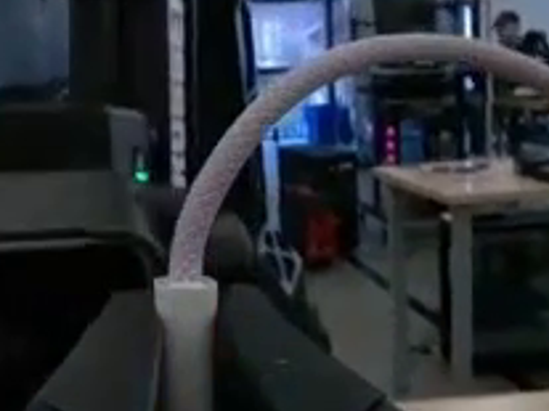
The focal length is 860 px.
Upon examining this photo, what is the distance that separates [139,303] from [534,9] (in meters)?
5.84

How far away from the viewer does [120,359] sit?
0.08m

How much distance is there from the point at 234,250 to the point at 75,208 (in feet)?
0.13

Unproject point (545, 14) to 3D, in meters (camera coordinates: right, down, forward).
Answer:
(1.596, -1.169, 5.618)

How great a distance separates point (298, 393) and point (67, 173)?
108 millimetres

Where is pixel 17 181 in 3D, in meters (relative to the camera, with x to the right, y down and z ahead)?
(-0.053, -0.005, 0.170)

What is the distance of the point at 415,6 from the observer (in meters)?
4.86

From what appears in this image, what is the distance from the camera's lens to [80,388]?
75mm

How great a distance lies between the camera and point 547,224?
10.576 ft

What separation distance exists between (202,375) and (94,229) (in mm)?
64

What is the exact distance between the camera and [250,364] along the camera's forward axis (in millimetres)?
84

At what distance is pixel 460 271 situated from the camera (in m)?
2.60

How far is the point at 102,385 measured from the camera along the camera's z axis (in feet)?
0.25

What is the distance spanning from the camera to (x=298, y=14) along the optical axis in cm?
521.2

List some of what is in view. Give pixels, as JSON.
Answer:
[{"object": "USB", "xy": [409, 51]}]
